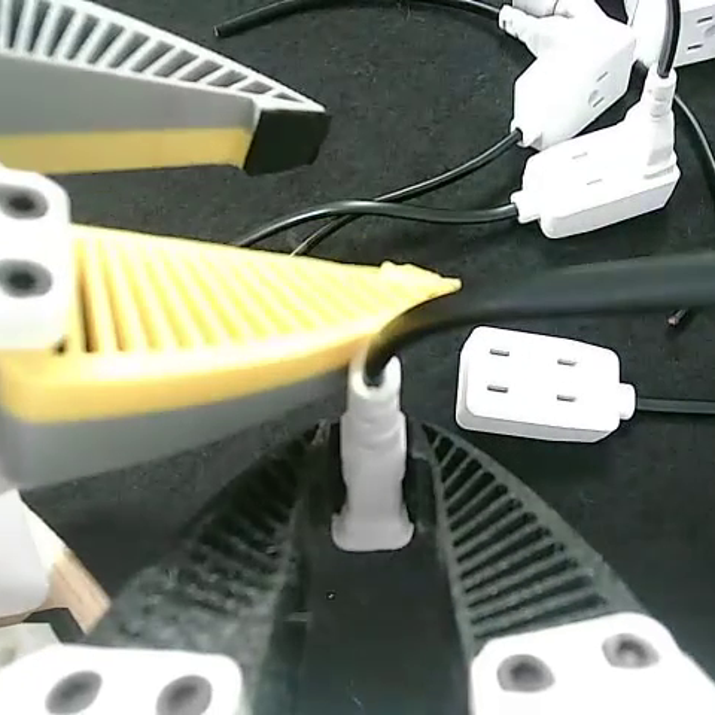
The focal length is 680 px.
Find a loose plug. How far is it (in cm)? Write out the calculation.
Location: (373, 499)
Edge pixels: (340, 453), (407, 453)
Apparent size = 407 - 340 = 67 px
True size: about 1.2 cm
Depth = focal length * true size / apparent size = 680 * 1.2 / 67 = 12.2 cm
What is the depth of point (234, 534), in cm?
9.6
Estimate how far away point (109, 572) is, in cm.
21.2
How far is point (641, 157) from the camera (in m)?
0.232
